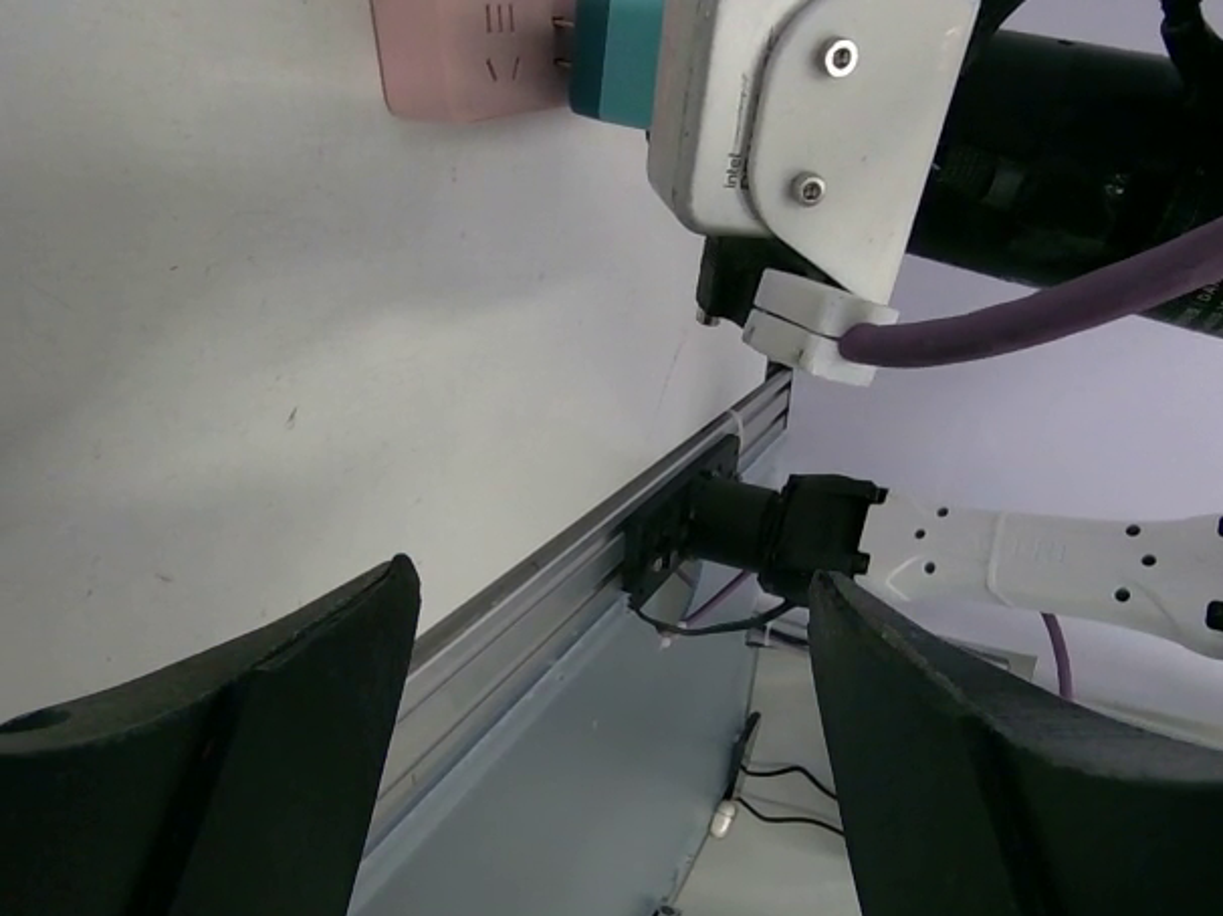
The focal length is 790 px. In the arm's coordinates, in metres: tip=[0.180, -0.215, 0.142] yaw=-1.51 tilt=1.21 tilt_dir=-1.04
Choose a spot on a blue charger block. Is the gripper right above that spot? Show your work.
Blue charger block: pixel (616, 31)
Spot straight below the gripper: (133, 464)
Error right in the image ≈ 0.153 m
Error up in the image ≈ 0.105 m
Image right, in the arm's axes = (cos(yaw), sin(yaw)) = (cos(-1.51), sin(-1.51)) = (0.061, -0.998)
Image up, in the arm's axes = (-sin(yaw), cos(yaw)) = (0.998, 0.061)
Move = error right × image right + error up × image up = 0.153 × (0.061, -0.998) + 0.105 × (0.998, 0.061) = (0.114, -0.146) m
Goal = tip + move = (0.180, -0.215) + (0.114, -0.146) = (0.294, -0.361) m
Distance to move = √(0.114² + (-0.146)²) = 0.185 m
Lined up (within 0.02 m)? 0.185 ≥ 0.02, so no
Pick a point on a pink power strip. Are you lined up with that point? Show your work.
Pink power strip: pixel (459, 59)
Spot straight below the gripper: (133, 464)
Error right in the image ≈ 0.106 m
Error up in the image ≈ 0.095 m
Image right, in the arm's axes = (cos(yaw), sin(yaw)) = (cos(-1.51), sin(-1.51)) = (0.061, -0.998)
Image up, in the arm's axes = (-sin(yaw), cos(yaw)) = (0.998, 0.061)
Move = error right × image right + error up × image up = 0.106 × (0.061, -0.998) + 0.095 × (0.998, 0.061) = (0.101, -0.100) m
Goal = tip + move = (0.180, -0.215) + (0.101, -0.100) = (0.281, -0.315) m
Distance to move = √(0.101² + (-0.100)²) = 0.142 m
Lined up (within 0.02 m)? 0.142 ≥ 0.02, so no
